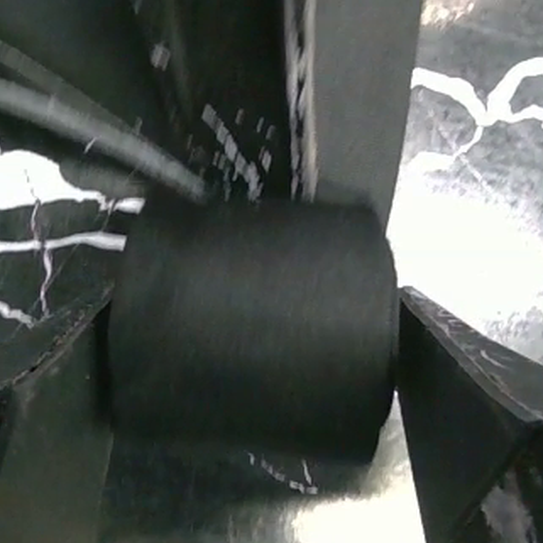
The small black roll near (254, 315): how wide?
Answer: 0.051 m
Tell me how far into the scene the small black roll near (254, 315) sits, measured from the camera.
Answer: 0.115 m
